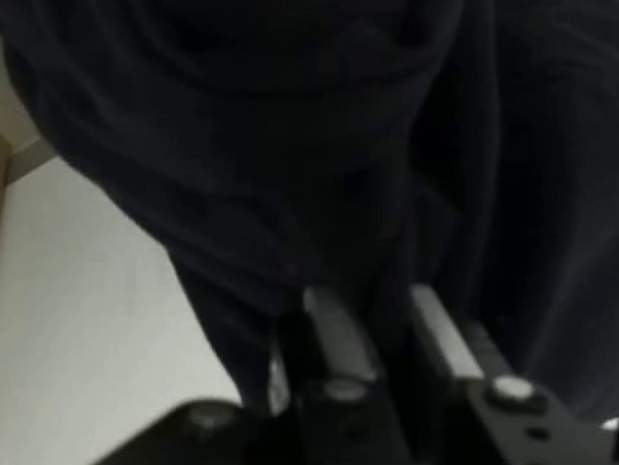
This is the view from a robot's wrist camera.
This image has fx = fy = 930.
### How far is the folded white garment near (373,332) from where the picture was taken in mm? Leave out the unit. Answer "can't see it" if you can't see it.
can't see it

### Find a bunched black garment. Give the pixel, then the depth in mm. Answer "can't see it" if you can't see it.
(297,79), 154 mm

